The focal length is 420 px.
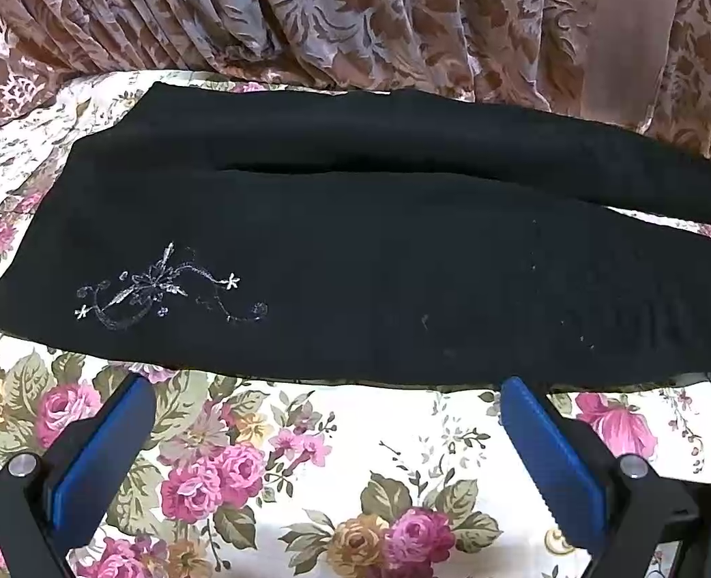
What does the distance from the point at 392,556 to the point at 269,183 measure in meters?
0.292

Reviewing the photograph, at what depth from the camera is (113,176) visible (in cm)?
34.9

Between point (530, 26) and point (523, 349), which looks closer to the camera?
point (523, 349)

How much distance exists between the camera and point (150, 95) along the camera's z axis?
460 millimetres

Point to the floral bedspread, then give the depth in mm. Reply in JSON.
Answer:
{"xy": [327, 521], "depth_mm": 188}

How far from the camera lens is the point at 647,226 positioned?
1.091 feet

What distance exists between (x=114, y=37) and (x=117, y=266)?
0.405 meters

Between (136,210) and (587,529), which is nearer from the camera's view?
(587,529)

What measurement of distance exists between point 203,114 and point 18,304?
0.279m

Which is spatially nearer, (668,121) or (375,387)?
(375,387)

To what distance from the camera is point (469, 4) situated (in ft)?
1.360

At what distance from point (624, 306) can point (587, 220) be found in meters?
0.094

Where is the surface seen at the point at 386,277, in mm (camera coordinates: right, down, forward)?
(21, -8, 283)

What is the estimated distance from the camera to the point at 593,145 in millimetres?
389

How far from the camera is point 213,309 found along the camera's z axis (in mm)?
267

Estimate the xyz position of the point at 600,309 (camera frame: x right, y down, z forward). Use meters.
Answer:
(0.178, 0.017, 0.268)

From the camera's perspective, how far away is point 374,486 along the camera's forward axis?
0.201 metres

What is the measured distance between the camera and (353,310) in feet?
0.877
